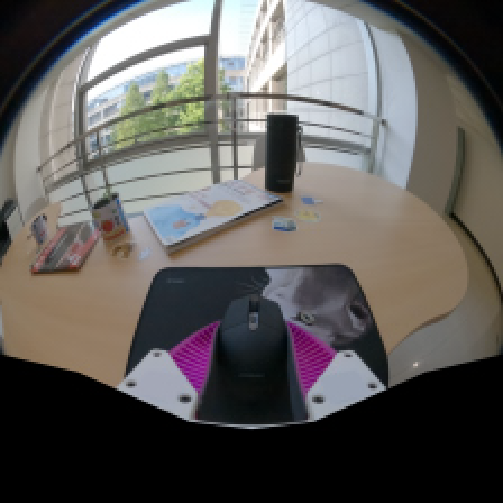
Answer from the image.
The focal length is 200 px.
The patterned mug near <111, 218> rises 3.3 in from the table.
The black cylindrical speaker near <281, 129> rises 7.8 in from the table.
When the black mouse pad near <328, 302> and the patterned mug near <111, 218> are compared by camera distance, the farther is the patterned mug.
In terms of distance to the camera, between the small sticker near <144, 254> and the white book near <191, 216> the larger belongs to the white book.
